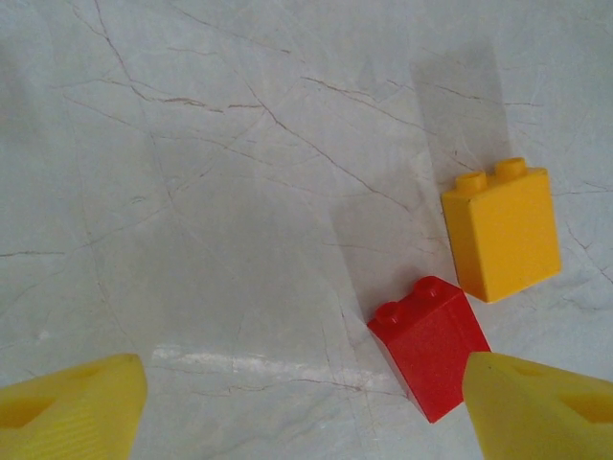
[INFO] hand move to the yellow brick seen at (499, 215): right by 6.3 centimeters, up by 2.4 centimeters, forward by 4.2 centimeters
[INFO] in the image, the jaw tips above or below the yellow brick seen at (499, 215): below
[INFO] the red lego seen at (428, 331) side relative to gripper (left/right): right
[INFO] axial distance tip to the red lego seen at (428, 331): 2.6 centimeters
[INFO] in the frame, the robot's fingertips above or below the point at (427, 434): above
